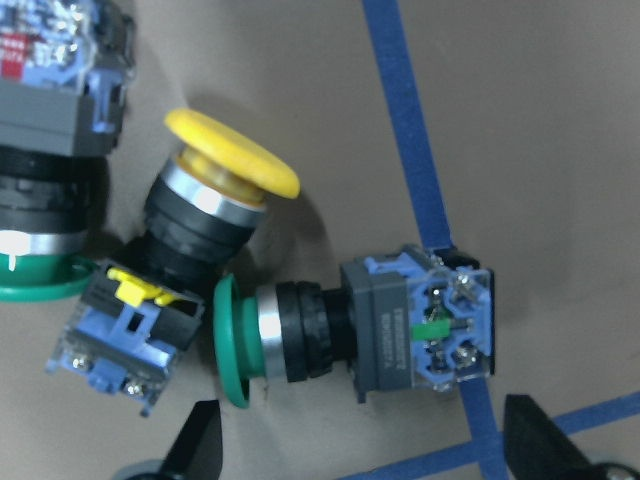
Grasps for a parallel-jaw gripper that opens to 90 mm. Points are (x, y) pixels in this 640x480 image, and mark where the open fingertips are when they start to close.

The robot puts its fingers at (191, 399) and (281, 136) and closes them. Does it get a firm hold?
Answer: Yes

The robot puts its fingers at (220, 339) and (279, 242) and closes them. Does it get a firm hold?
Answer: No

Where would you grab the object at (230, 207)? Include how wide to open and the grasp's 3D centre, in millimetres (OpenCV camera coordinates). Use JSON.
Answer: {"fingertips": [[178, 400], [329, 170]], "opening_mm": 90, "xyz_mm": [-23, 16, 145]}

